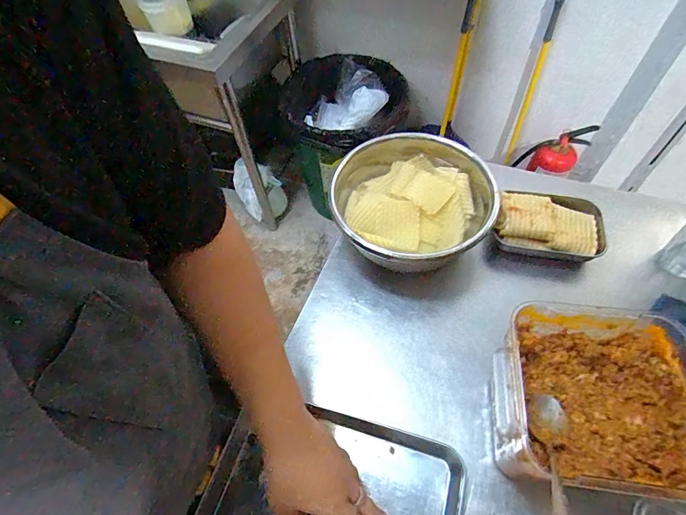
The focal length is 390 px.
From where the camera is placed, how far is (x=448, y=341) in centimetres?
60.1

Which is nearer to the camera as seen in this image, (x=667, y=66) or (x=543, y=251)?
(x=543, y=251)

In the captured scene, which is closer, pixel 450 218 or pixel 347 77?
pixel 450 218

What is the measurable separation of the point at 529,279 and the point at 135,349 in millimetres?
601

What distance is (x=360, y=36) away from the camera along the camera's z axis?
132.9 centimetres

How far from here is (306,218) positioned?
65.25 inches

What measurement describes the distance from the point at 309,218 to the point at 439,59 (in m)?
0.759

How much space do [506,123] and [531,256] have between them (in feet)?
3.809

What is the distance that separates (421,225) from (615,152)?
1.031 meters

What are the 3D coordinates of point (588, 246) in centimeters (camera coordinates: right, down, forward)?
(39.8, -1.8, 63.8)

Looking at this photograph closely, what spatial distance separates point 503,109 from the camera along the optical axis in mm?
1579

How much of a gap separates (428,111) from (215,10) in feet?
2.689

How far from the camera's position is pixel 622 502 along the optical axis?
1.471ft

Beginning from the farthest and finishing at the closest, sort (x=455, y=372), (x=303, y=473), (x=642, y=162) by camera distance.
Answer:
(x=642, y=162) → (x=455, y=372) → (x=303, y=473)

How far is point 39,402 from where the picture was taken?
199 millimetres

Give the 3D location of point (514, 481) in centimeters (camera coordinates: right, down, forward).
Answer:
(21.6, 28.1, 49.3)

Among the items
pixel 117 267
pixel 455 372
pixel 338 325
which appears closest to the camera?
pixel 117 267

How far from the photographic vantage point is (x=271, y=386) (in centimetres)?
40.5

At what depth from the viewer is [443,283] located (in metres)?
0.655

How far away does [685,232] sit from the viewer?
607 mm

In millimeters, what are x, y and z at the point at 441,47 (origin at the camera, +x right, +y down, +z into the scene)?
(317, -677, 1265)

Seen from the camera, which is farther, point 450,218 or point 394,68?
point 394,68

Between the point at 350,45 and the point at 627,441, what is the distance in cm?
135.4
